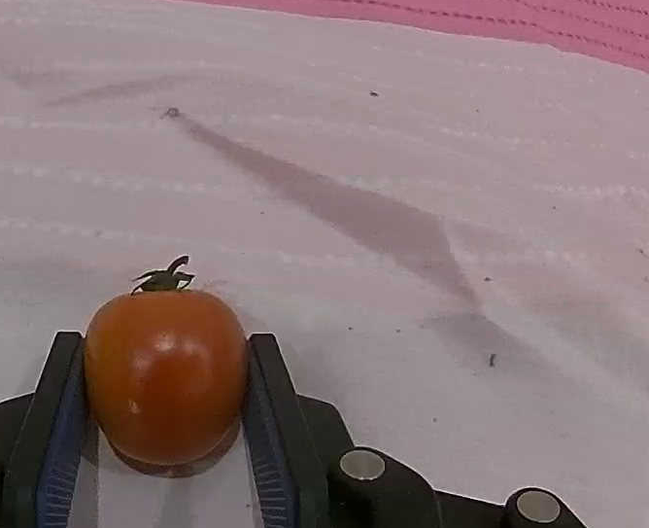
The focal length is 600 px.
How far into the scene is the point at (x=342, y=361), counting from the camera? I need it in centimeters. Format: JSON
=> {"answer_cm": 13.2}
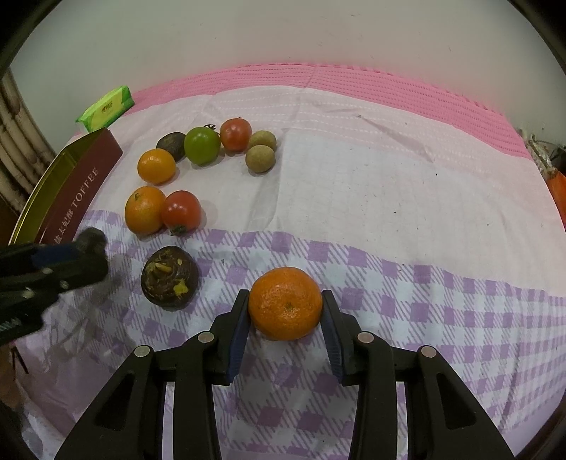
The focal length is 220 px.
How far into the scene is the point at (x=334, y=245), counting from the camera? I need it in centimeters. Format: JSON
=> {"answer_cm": 13.5}
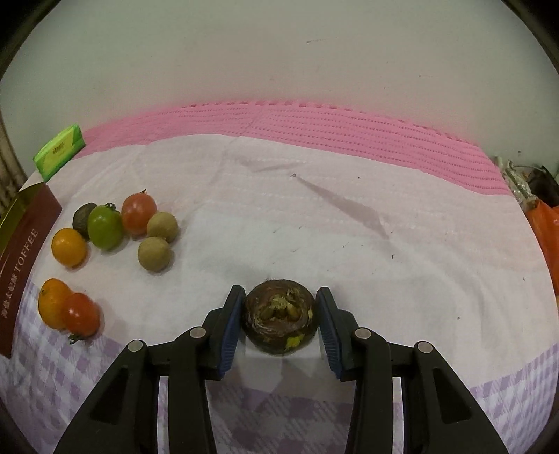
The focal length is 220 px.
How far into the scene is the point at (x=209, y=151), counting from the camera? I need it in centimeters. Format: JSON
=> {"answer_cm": 21.6}
